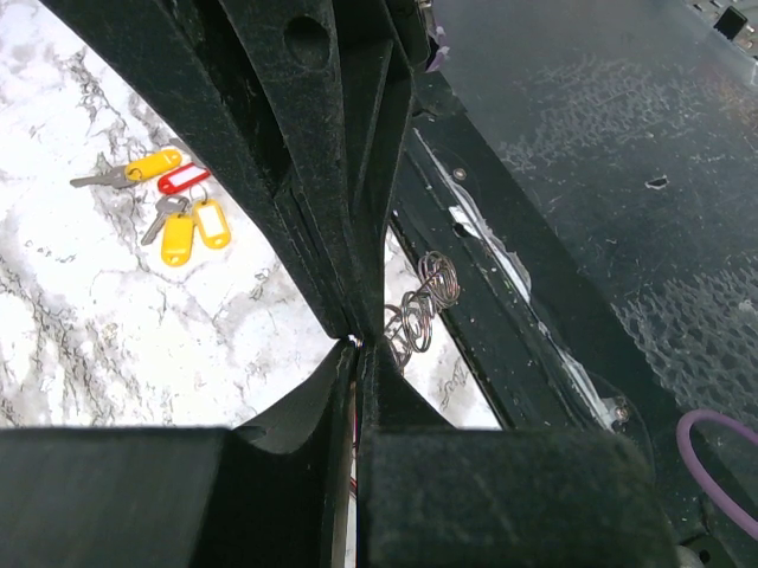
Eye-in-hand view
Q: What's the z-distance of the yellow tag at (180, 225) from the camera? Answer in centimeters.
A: 38 centimeters
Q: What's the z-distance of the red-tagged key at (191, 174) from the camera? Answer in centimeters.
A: 40 centimeters
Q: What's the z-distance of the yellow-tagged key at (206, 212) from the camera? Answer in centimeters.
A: 39 centimeters
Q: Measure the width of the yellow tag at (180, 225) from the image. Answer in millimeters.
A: 23 millimeters
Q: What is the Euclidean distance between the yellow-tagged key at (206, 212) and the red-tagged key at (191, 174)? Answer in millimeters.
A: 45 millimeters
